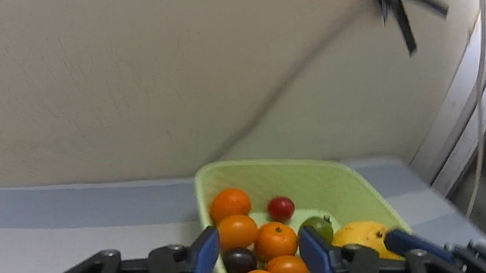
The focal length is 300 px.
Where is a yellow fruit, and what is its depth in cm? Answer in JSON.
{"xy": [369, 234], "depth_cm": 21.1}
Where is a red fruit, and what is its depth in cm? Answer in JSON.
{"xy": [280, 207], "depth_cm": 27.7}
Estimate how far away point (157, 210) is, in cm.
27.0
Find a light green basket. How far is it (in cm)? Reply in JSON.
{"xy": [320, 187], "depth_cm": 31.1}
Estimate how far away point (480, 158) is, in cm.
31.8
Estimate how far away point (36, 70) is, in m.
0.190
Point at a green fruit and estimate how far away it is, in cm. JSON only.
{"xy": [324, 223], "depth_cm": 26.0}
